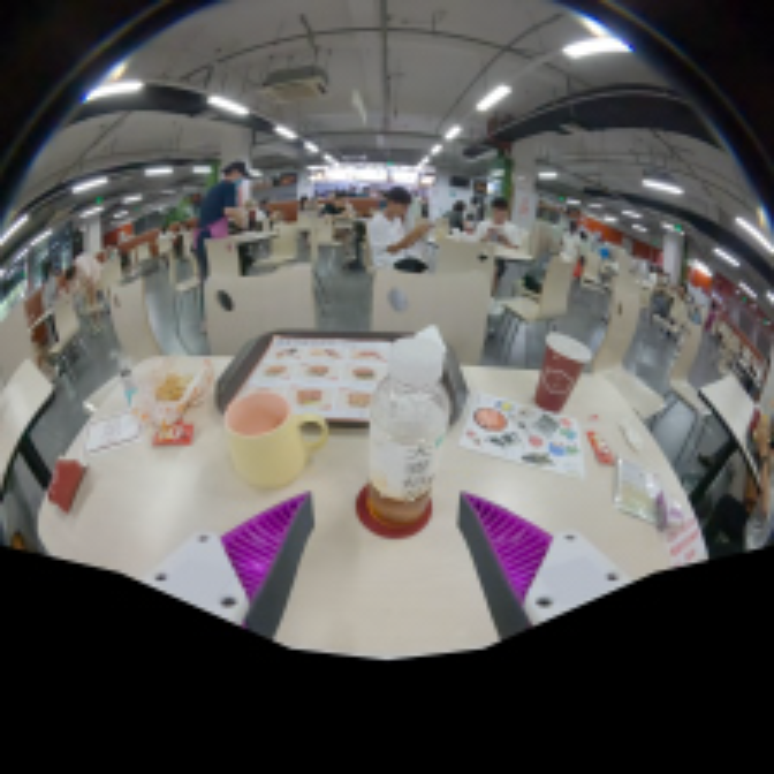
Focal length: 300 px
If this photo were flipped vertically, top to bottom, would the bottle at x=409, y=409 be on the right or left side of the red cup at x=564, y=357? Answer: left
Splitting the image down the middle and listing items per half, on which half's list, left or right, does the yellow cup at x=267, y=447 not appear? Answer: right
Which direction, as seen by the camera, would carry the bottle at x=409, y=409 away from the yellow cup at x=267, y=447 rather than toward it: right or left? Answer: right
